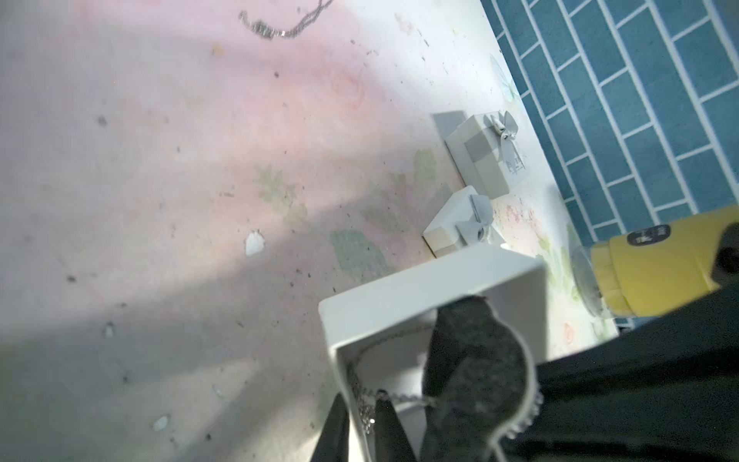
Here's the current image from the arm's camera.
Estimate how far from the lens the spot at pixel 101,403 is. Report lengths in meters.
That's 0.084 meters.
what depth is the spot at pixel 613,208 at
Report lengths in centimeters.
46.3 centimeters from the camera.
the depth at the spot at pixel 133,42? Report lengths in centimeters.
Roughly 11.8 centimeters.
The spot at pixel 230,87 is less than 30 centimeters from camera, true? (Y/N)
Y
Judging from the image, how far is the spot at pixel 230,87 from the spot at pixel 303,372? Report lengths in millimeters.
It comes to 144 millimeters.
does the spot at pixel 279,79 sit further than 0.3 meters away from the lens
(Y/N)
N
